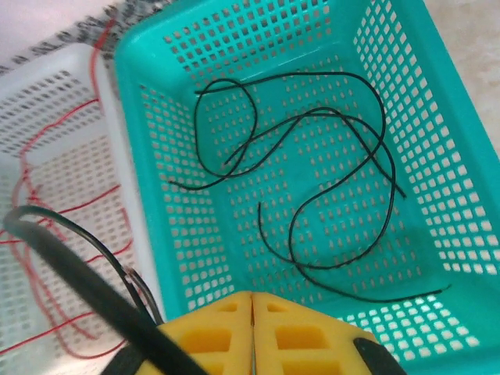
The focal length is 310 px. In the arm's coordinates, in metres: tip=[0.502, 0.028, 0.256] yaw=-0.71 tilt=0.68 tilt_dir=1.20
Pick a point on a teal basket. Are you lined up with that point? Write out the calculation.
Teal basket: at (440, 241)
Spot straight below the gripper: (310, 266)
Offset right in the image ≈ 0.118 m
Offset up in the image ≈ 0.022 m
Image right, in the arm's axes = (cos(yaw), sin(yaw)) = (cos(-0.71), sin(-0.71)) = (0.758, -0.652)
Image up, in the arm's axes = (-sin(yaw), cos(yaw)) = (0.652, 0.758)
Move = offset right · image right + offset up · image up = 0.118 · (0.758, -0.652) + 0.022 · (0.652, 0.758) = (0.104, -0.060) m
New position = tip + move = (0.502, 0.028) + (0.104, -0.060) = (0.606, -0.032) m
Distance to move = √(0.104² + (-0.060)²) = 0.120 m
Lined up (within 0.02 m)? 0.120 ≥ 0.02, so no
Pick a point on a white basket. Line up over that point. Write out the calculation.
White basket: at (72, 158)
Spot straight below the gripper: (310, 266)
Offset right in the image ≈ -0.307 m
Offset up in the image ≈ 0.138 m
Image right, in the arm's axes = (cos(yaw), sin(yaw)) = (cos(-0.71), sin(-0.71)) = (0.758, -0.652)
Image up, in the arm's axes = (-sin(yaw), cos(yaw)) = (0.652, 0.758)
Move = offset right · image right + offset up · image up = -0.307 · (0.758, -0.652) + 0.138 · (0.652, 0.758) = (-0.143, 0.305) m
New position = tip + move = (0.502, 0.028) + (-0.143, 0.305) = (0.359, 0.333) m
Distance to move = √((-0.143)² + 0.305²) = 0.337 m
Already lined up (within 0.02 m)? 0.337 ≥ 0.02, so no
